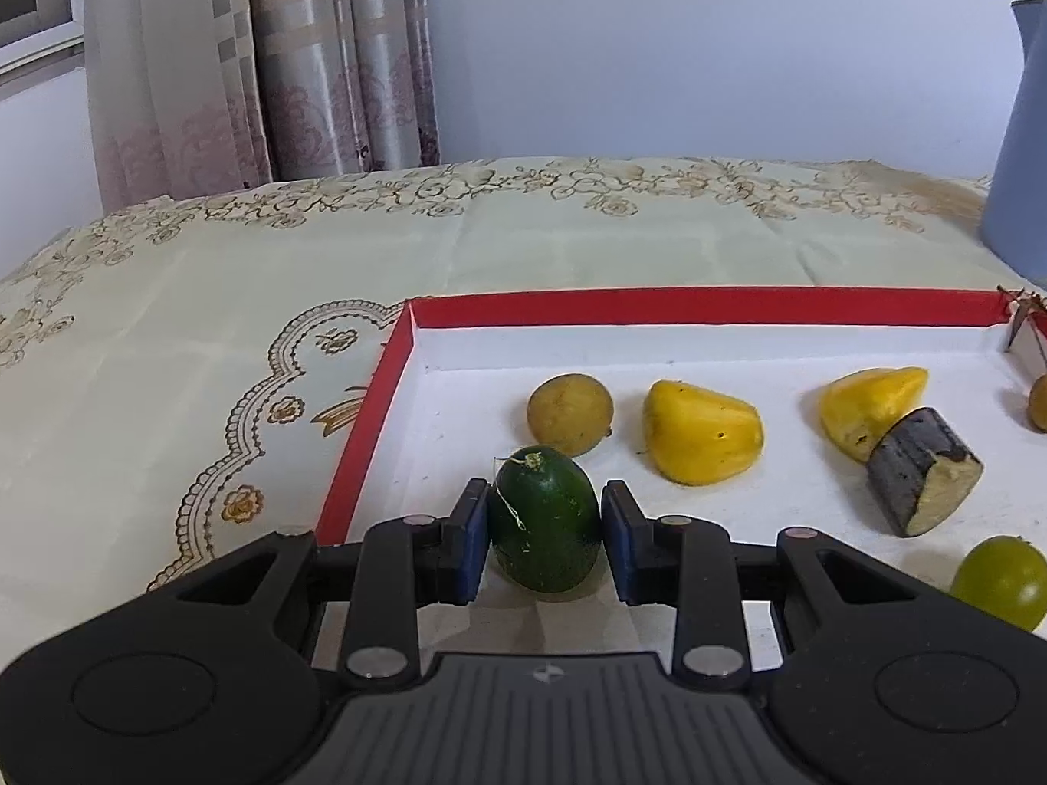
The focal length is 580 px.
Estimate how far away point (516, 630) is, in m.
0.149
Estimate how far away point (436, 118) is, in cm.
116.3
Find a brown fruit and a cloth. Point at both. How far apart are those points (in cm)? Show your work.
Brown fruit: at (570, 412), depth ≈ 18.8 cm
Cloth: at (149, 401), depth ≈ 23.4 cm
Difference across the image ≈ 20.4 cm
Depth difference = 23.4 - 18.8 = 4.6 cm
Distance = sqrt(difference across the image^2 + depth difference^2) = sqrt(20.4^2 + 4.6^2) = 20.9 cm
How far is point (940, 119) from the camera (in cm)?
80.5
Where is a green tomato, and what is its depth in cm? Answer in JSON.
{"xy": [1004, 577], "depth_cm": 11.4}
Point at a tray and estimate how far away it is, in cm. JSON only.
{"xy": [442, 412], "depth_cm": 22.4}
